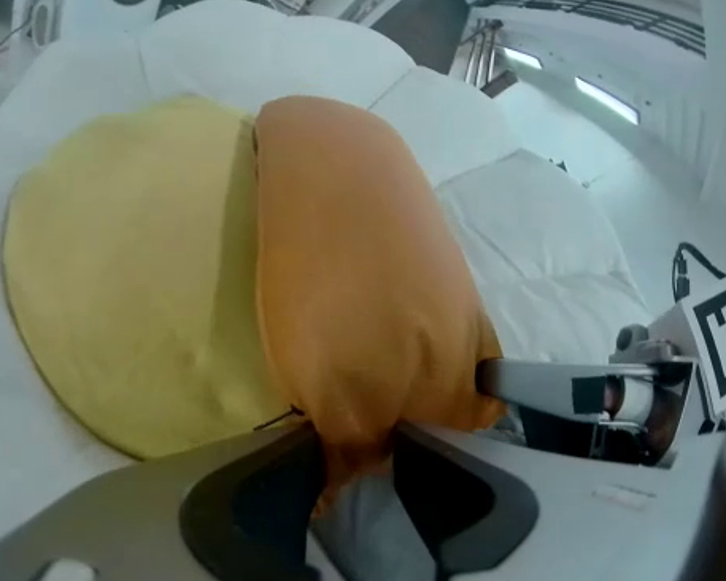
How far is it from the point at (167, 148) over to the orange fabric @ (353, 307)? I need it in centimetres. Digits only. 21.1
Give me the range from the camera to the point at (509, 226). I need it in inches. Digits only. 10.9
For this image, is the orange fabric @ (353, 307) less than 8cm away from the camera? Nope.
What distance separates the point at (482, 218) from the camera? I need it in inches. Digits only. 11.3
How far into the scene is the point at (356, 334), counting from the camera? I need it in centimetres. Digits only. 10.1
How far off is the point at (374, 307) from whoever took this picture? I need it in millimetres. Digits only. 106
